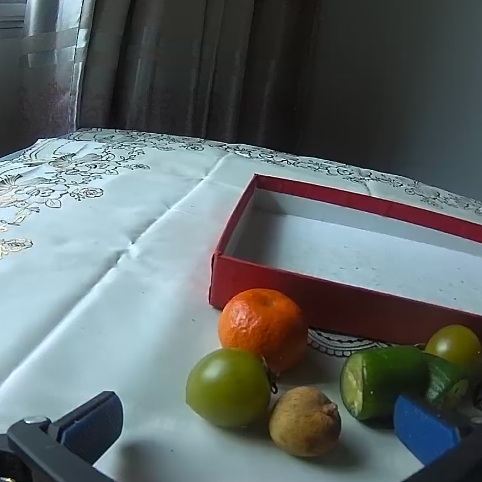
I'd like the distance from the camera to the green tomato.
15.7 centimetres
For my lab report, what is the width of the brown longan?
2.9 centimetres
what is distance of the brown longan to the camera
14.9 centimetres
